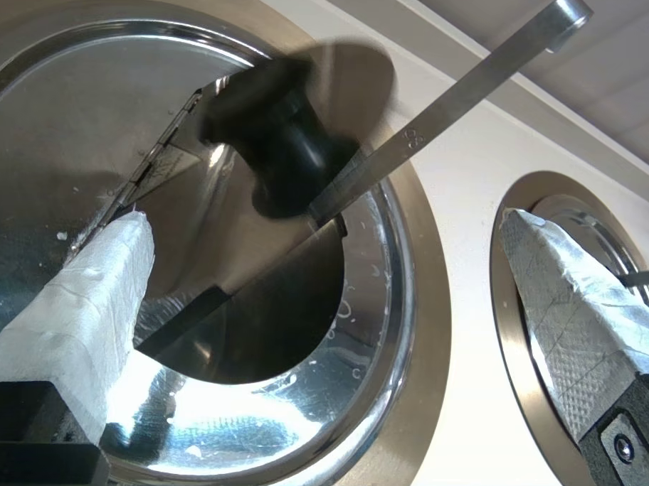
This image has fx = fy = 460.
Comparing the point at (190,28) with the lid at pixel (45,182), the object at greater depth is the point at (190,28).
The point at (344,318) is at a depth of 24 cm.
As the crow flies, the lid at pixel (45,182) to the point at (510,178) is 36 cm.
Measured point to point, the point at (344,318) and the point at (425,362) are 6 cm apart.
